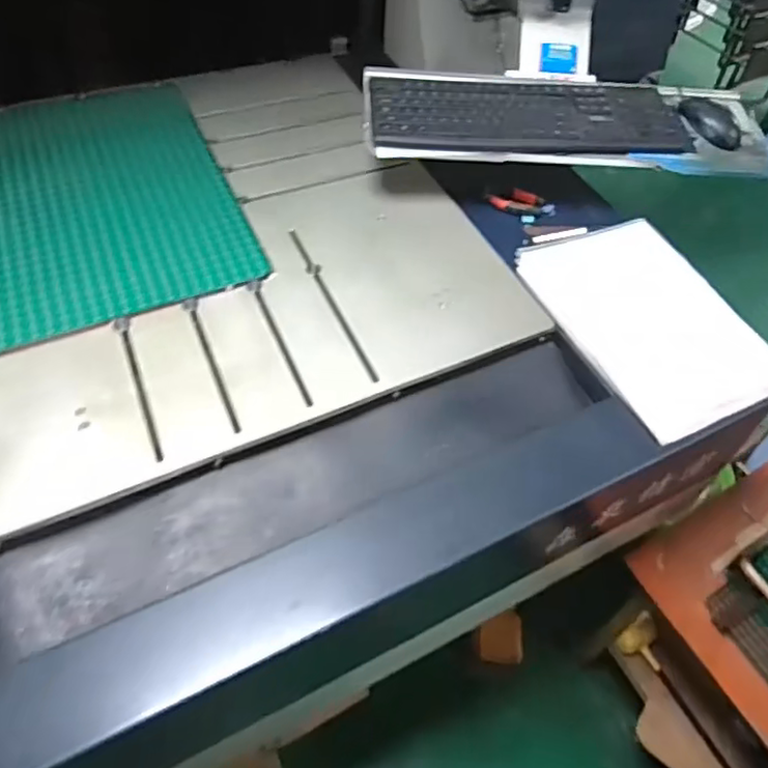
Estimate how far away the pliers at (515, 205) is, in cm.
98.4
